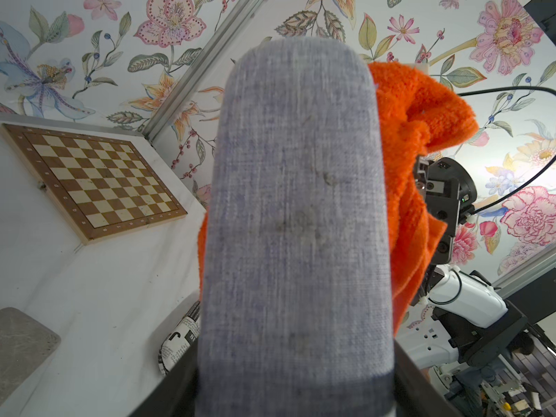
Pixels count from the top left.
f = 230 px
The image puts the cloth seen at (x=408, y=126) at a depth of 9.3 cm.
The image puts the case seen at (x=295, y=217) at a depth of 7.0 cm.
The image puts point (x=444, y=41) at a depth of 57.0 cm.
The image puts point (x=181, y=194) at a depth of 68.2 cm.
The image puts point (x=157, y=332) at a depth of 39.9 cm.
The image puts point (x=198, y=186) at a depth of 80.3 cm.
